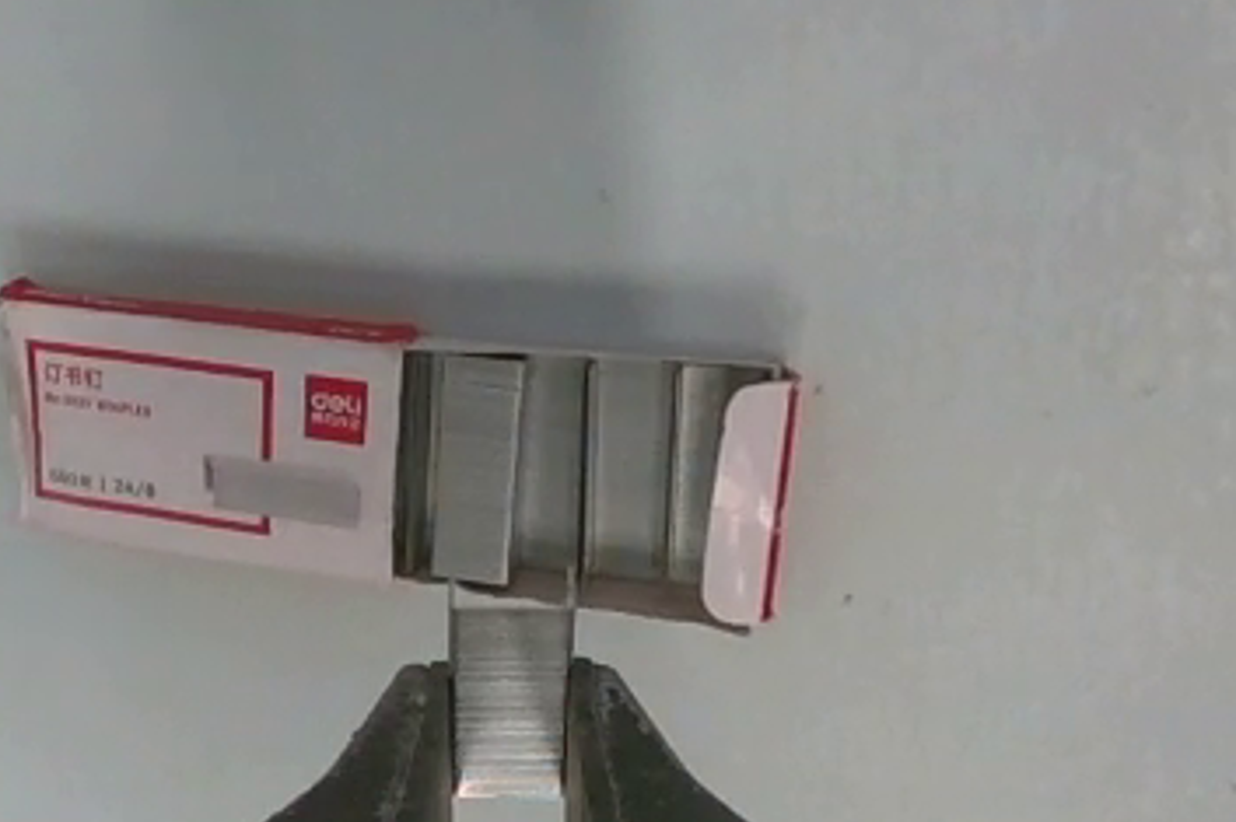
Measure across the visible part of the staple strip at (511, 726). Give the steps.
Real size ≈ 2.3 cm
Endpoints: (511, 599), (511, 799)
Size in pixels = 799 - 599 = 200 px
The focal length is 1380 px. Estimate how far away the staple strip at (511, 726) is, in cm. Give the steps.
Depth = focal length * real size / size in pixels = 1380 * 2.3 / 200 = 15.9 cm
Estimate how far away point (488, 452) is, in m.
0.210
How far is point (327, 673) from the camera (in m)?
0.238
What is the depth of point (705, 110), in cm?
19.3
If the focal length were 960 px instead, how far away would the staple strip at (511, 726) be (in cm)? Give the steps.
Depth = focal length * real size / size in pixels = 960 * 2.3 / 200 = 11.0 cm
